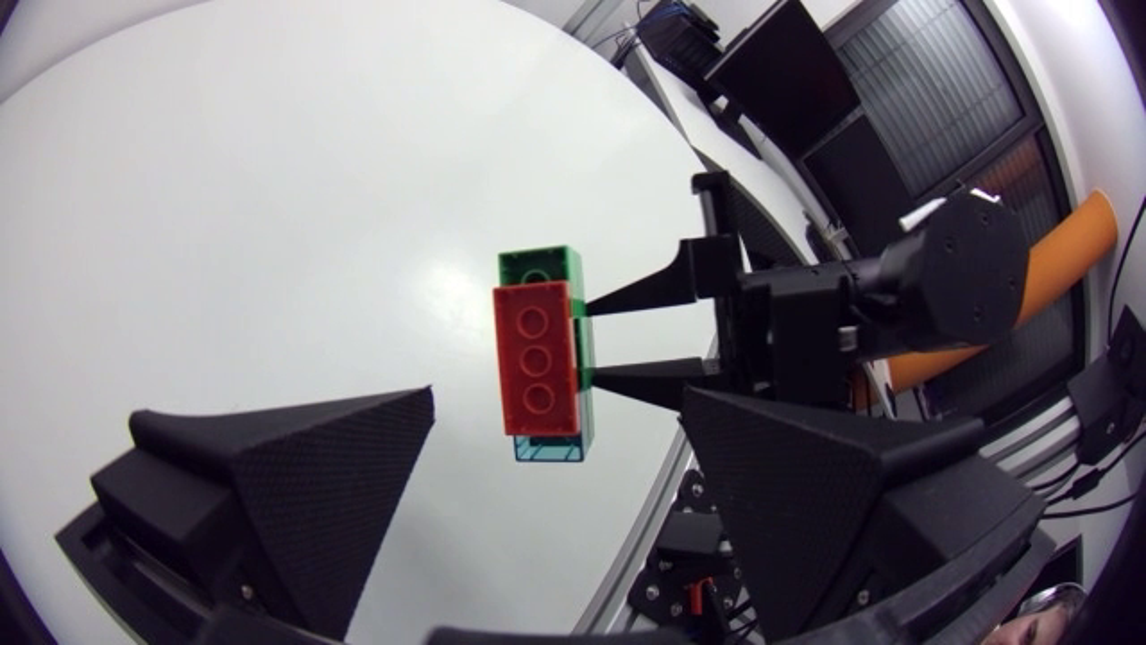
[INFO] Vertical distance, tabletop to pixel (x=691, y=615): 5 centimeters
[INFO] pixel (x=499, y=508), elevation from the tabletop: 0 centimeters
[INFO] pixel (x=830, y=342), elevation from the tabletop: 26 centimeters
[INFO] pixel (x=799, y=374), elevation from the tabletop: 25 centimeters
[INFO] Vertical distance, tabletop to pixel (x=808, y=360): 25 centimeters
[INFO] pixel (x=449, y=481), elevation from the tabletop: 0 centimeters
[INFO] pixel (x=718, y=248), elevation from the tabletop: 23 centimeters
